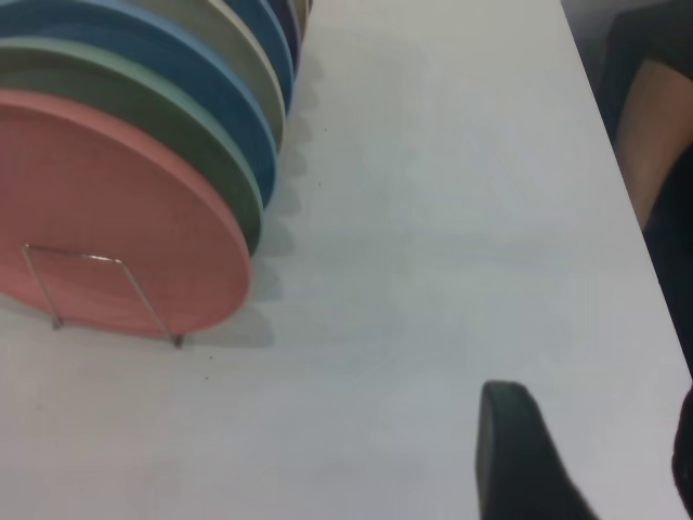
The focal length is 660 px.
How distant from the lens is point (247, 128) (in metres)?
0.368

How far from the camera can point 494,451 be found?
0.102 m

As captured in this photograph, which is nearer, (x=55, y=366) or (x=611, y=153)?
(x=55, y=366)

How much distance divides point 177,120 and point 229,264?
3.31 inches

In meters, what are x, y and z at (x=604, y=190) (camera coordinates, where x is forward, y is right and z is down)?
(0.542, 0.216, -0.061)

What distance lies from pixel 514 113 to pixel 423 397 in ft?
0.917

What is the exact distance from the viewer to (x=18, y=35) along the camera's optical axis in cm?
33.7

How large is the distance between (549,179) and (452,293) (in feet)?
0.463

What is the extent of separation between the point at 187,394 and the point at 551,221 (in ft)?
1.003

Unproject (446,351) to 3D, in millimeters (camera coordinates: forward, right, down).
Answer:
(461, 74, 60)

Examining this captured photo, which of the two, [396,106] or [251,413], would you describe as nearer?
[251,413]

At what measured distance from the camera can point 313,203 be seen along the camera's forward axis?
523mm

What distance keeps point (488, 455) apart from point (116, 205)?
11.52 inches

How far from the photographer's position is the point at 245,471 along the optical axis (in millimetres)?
412

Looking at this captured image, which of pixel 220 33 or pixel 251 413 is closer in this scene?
pixel 220 33

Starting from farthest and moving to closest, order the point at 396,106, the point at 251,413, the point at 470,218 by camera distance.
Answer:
the point at 396,106 > the point at 470,218 > the point at 251,413

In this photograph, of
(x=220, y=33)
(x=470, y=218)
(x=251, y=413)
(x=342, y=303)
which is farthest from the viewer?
(x=470, y=218)

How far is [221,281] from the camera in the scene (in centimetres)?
38.6

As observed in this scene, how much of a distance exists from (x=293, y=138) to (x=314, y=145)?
19 mm

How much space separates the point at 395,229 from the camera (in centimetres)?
51.3

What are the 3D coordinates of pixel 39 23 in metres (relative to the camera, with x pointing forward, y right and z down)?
(0.334, -0.151, -0.122)

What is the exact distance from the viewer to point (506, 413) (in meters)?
0.109

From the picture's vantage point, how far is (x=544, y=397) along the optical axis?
0.447 m
